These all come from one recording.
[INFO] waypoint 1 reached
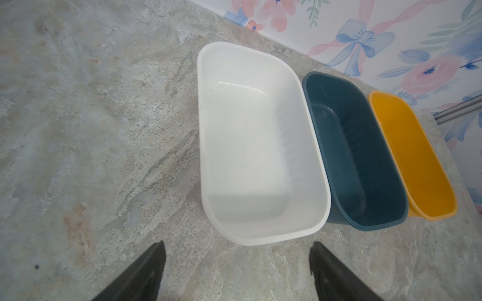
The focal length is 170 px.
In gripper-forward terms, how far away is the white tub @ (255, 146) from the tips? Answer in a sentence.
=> The forward offset of the white tub @ (255, 146) from the gripper's fingertips along the gripper's axis is 188 millimeters.
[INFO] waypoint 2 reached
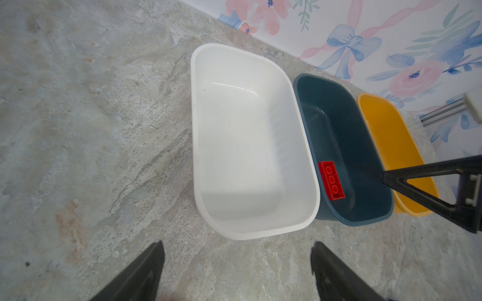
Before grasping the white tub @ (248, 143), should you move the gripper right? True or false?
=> True
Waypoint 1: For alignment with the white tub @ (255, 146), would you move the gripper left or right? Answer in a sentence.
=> The white tub @ (255, 146) is positioned to the gripper's right.
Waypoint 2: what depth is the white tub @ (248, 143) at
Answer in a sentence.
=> In camera coordinates, the white tub @ (248, 143) has a depth of 282 millimeters.
